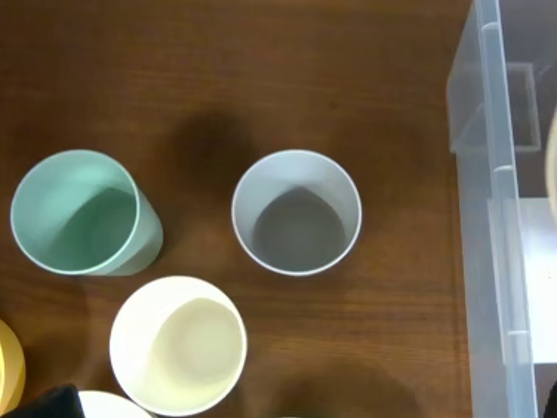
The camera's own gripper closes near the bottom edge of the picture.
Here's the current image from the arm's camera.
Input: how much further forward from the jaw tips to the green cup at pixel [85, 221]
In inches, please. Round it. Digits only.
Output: 10
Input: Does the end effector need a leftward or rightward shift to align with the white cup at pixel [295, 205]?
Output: left
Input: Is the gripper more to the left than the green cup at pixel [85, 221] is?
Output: no
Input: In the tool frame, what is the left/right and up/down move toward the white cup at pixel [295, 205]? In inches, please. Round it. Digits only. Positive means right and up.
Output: [-1, -3]
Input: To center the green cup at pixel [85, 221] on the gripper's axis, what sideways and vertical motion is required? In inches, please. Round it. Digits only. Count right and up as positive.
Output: [-7, -3]
